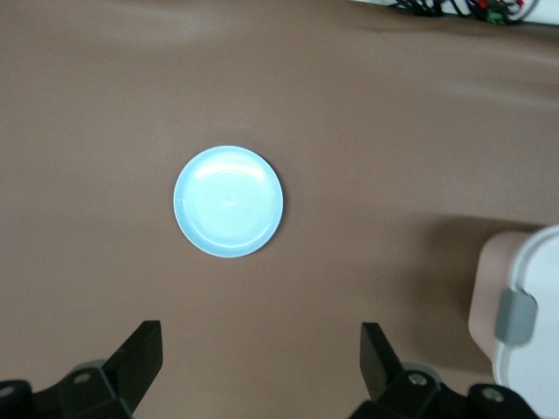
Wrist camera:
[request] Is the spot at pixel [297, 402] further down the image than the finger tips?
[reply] yes
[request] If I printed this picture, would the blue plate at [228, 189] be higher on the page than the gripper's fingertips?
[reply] yes
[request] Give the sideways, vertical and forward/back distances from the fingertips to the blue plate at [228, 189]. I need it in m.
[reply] left: 0.081, up: 0.066, forward: 0.416
